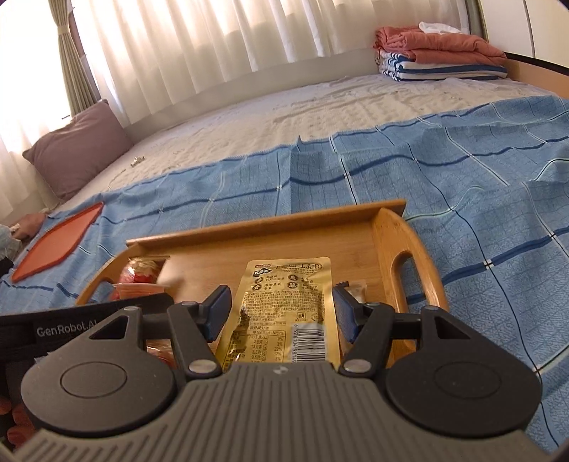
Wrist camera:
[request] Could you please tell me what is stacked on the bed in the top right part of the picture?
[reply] Folded fabric or bedding
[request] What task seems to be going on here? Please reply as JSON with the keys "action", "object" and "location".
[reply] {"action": "picking up or placing", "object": "brown packet", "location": "wooden tray on a bed"}
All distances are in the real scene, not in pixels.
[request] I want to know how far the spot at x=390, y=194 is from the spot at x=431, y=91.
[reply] approx. 26.1 inches
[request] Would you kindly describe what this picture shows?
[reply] A black gripper is at a wooden tray holding a brown packet and other items, on a bed with a rumpled blue striped cover, with a cushion, folded fabric and pale curtains behind.
